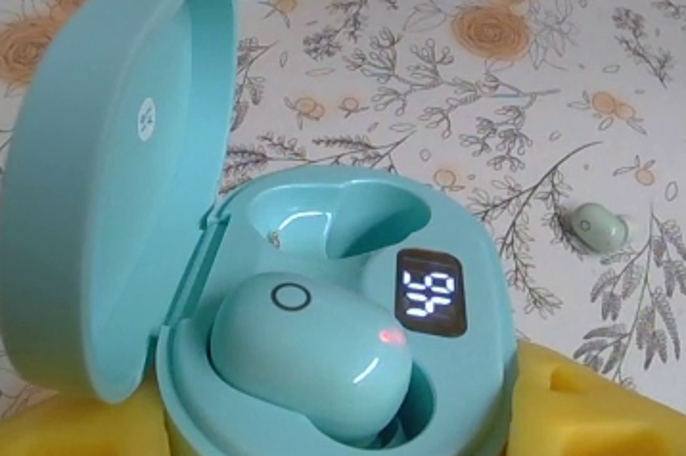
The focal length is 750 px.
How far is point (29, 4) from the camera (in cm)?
36.2
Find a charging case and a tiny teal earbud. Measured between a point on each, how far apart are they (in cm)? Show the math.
Charging case: pixel (119, 253), depth ≈ 8.1 cm
Tiny teal earbud: pixel (303, 345), depth ≈ 7.2 cm
Difference in the image plane ≈ 2.2 cm
Depth difference = 8.1 − 7.2 = 0.9 cm
Distance = √(difference in the image plane² + depth difference²) = √(2.2² + 0.9²) = 2.4 cm
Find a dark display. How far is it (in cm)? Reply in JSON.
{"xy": [432, 303], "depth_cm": 8.7}
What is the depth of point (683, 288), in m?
0.293
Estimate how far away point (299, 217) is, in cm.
10.7
